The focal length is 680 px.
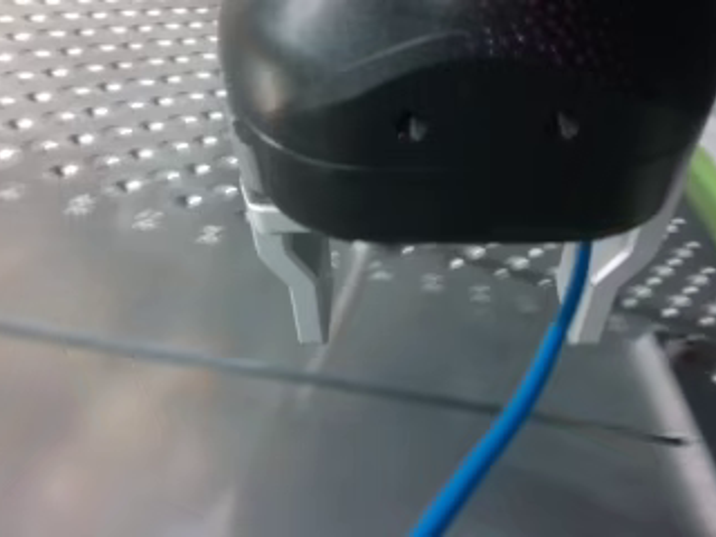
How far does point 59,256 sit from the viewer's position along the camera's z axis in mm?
202

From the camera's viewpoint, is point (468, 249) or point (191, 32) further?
point (191, 32)

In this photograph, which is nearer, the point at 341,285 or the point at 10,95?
the point at 341,285

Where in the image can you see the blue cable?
[511,415]

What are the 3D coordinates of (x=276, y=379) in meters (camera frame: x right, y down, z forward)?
(-0.023, 0.031, 0.192)

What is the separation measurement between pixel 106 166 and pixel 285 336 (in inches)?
3.64

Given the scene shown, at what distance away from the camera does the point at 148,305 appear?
0.20m

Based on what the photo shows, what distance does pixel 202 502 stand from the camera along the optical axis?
0.519ft

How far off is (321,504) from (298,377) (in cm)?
4.0

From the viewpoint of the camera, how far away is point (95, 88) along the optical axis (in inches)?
10.73

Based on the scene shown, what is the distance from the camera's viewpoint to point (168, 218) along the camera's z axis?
0.23m

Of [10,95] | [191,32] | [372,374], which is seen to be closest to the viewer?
[372,374]

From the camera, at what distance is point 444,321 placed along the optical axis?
0.23 metres

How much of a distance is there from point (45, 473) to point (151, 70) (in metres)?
0.19

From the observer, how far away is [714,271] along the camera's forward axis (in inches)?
12.75

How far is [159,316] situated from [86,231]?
0.130 feet

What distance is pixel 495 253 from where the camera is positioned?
10.78 inches

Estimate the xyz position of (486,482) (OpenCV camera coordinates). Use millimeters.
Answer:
(36, 60, 187)
